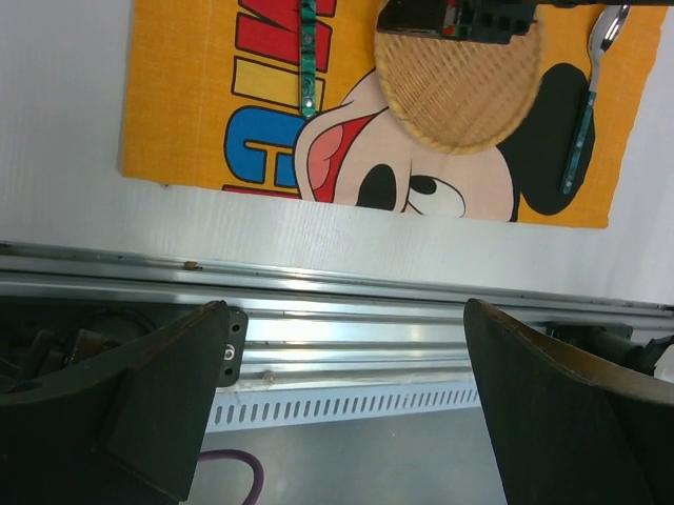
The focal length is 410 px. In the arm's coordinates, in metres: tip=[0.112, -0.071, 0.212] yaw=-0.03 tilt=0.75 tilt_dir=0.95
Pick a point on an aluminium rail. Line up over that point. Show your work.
Aluminium rail: pixel (337, 331)
Going straight down, the gripper lands at: (229, 216)
Offset right in the image ~ 0.095 m
Offset up in the image ~ -0.123 m
Image right, in the arm's axes = (cos(yaw), sin(yaw)) = (cos(-0.03), sin(-0.03)) = (1.000, -0.030)
Image up, in the arm's axes = (-sin(yaw), cos(yaw)) = (0.030, 1.000)
Move = offset right * image right + offset up * image up = 0.095 * (1.000, -0.030) + (-0.123) * (0.030, 1.000) = (0.091, -0.126) m
New position = tip + move = (0.112, -0.071) + (0.091, -0.126) = (0.203, -0.197) m
Distance to move = sqrt(0.091**2 + (-0.126)**2) = 0.155 m
Lined up before moving (within 0.02 m)? 0.155 >= 0.02, so no
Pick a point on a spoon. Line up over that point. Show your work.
Spoon: pixel (579, 137)
Going straight down, the gripper lands at: (229, 216)
Offset right in the image ~ 0.398 m
Offset up in the image ~ 0.059 m
Image right, in the arm's axes = (cos(yaw), sin(yaw)) = (cos(-0.03), sin(-0.03)) = (1.000, -0.030)
Image up, in the arm's axes = (-sin(yaw), cos(yaw)) = (0.030, 1.000)
Move = offset right * image right + offset up * image up = 0.398 * (1.000, -0.030) + 0.059 * (0.030, 1.000) = (0.400, 0.047) m
New position = tip + move = (0.112, -0.071) + (0.400, 0.047) = (0.512, -0.024) m
Distance to move = sqrt(0.400**2 + 0.047**2) = 0.403 m
Lined up before moving (within 0.02 m)? 0.403 >= 0.02, so no
